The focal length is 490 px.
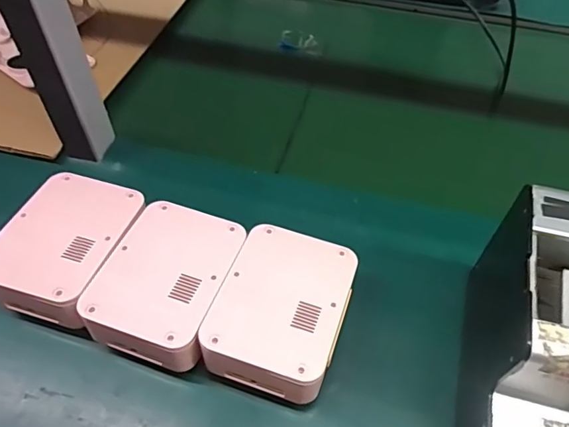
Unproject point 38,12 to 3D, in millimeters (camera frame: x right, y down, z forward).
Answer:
(-201, -164, 402)

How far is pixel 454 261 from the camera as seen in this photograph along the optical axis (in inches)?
18.43

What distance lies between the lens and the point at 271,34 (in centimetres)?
84.1

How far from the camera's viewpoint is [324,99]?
0.628 meters

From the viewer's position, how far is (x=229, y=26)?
2.618ft

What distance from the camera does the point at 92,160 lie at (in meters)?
0.545

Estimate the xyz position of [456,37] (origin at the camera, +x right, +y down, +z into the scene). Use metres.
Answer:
(0.293, -0.299, 0.820)

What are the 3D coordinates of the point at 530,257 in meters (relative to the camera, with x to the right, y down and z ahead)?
(0.153, 0.027, 0.299)

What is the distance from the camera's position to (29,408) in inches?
15.46

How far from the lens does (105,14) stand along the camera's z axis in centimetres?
70.8

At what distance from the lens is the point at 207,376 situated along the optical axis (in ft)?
1.315

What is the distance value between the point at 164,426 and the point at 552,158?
535 mm

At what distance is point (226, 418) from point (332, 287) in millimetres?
138

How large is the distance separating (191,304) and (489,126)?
1.526 feet

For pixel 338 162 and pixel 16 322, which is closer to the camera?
pixel 16 322

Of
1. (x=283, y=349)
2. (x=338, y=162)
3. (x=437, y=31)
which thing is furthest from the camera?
(x=437, y=31)

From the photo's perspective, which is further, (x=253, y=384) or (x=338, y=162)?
(x=338, y=162)

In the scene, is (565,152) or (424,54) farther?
(424,54)

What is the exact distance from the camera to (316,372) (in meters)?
0.348

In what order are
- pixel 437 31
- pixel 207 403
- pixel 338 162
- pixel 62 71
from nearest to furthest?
pixel 207 403, pixel 62 71, pixel 338 162, pixel 437 31

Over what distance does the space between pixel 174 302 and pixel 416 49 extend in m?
0.671

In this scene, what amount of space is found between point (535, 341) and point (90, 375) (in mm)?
335

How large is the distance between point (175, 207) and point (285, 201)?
0.126 m
